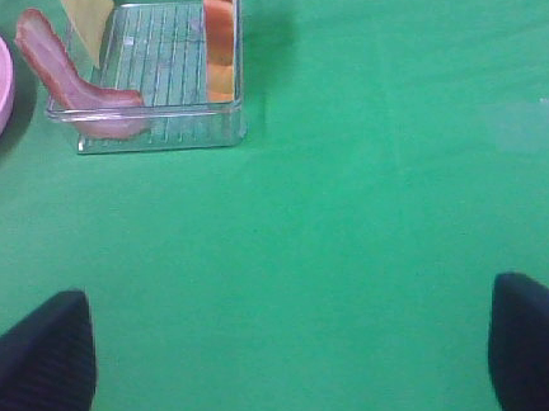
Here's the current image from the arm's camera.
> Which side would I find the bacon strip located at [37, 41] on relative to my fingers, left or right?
Left
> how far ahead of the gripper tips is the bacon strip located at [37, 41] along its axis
About 0.324 m
